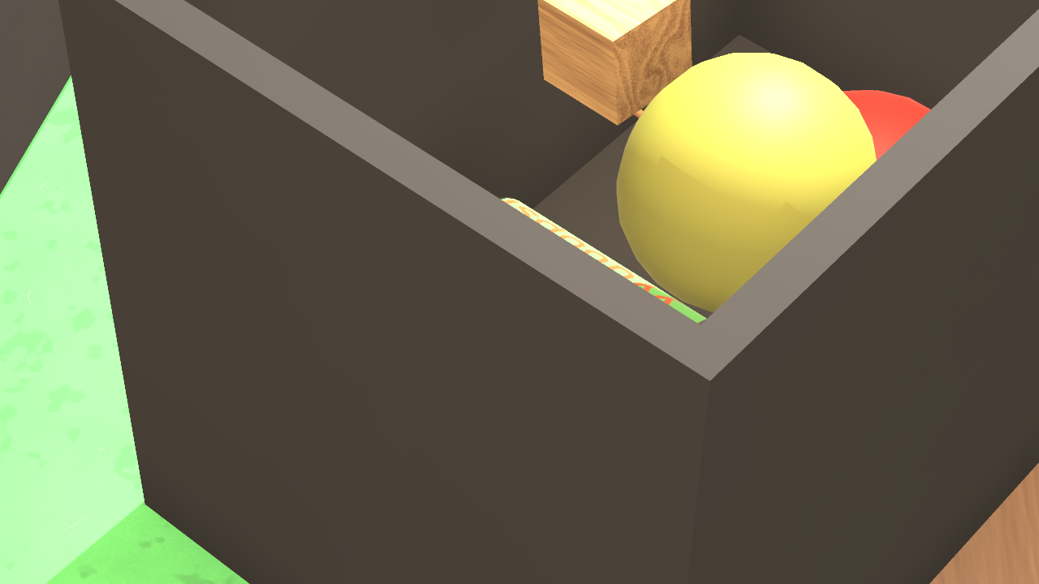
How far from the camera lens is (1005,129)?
22.49 inches

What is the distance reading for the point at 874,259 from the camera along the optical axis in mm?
545

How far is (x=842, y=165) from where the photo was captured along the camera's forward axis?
673 millimetres

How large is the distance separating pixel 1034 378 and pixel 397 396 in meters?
0.211

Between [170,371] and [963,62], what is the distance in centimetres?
30.2

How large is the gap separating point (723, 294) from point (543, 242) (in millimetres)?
163

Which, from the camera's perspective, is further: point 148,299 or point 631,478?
point 148,299

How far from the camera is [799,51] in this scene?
87.6 centimetres

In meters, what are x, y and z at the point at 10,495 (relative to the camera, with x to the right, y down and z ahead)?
(-0.158, 0.063, 0.756)

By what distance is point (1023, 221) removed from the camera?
62.1 centimetres

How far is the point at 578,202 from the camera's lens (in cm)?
83.6

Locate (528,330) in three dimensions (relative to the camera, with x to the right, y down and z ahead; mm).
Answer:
(2, 9, 540)

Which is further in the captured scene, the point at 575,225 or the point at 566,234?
the point at 575,225

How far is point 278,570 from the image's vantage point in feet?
2.339

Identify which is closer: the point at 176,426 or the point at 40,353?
the point at 176,426

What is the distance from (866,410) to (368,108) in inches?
7.63

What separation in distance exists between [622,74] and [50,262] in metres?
0.236

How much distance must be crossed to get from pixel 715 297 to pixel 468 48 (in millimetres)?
119

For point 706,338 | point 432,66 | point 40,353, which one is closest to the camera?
point 706,338

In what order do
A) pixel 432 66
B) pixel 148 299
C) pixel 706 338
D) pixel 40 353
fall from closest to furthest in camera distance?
pixel 706 338 < pixel 148 299 < pixel 432 66 < pixel 40 353

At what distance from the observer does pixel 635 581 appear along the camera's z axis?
1.881 ft

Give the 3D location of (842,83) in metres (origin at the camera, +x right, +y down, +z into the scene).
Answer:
(0.115, -0.075, 0.870)

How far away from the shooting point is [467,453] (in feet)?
1.943
